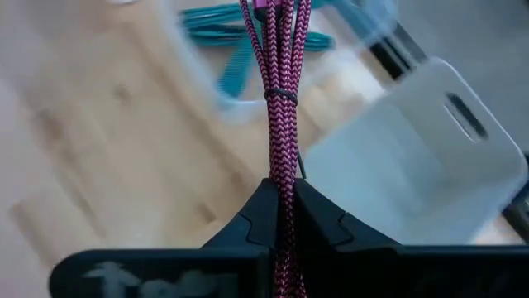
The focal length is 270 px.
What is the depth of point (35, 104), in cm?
24.3
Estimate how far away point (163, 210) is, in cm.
24.6
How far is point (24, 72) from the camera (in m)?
0.25
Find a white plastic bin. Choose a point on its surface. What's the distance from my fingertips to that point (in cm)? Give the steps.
Where the fingertips would meet: pixel (289, 193), depth ≈ 10.9 cm
White plastic bin: pixel (419, 168), depth ≈ 31.7 cm
Ahead = object depth − fingertip depth = 31.7 − 10.9 = 20.8 cm
Right of the fingertips ≈ 17.5 cm
Down from the fingertips ≈ 0.6 cm
Straight-line distance = √(ahead² + right² + down²) = √(20.8² + 17.5² + 0.6²) = 27.2 cm
